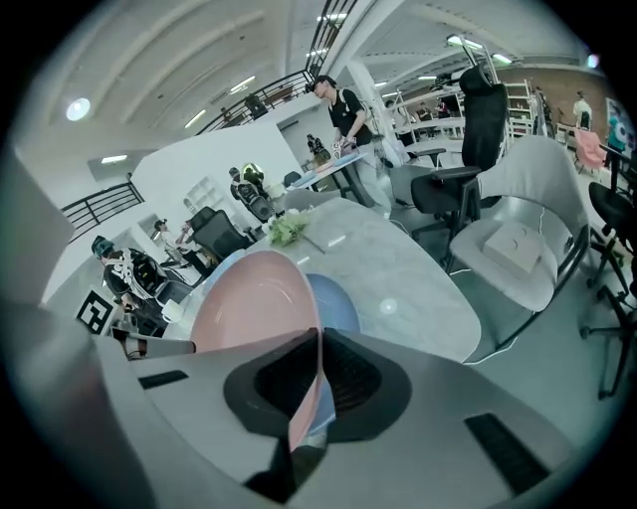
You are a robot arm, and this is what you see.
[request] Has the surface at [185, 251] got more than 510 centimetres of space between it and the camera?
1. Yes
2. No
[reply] 2.
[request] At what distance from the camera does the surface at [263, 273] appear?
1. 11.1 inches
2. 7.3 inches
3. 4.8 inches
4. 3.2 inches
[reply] 2.
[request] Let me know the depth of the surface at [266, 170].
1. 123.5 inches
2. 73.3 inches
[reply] 1.
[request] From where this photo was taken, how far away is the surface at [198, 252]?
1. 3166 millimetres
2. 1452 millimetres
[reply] 1.
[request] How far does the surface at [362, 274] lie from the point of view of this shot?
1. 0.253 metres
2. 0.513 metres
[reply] 1.
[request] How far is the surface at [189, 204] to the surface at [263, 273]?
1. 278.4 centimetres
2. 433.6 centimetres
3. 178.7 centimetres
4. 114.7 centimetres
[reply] 2.
